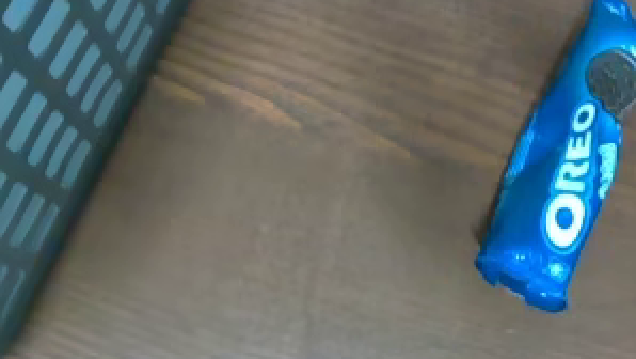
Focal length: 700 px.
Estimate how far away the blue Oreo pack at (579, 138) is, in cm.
42.0
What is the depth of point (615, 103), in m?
0.394
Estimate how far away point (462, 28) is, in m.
0.442
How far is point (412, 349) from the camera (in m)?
0.389
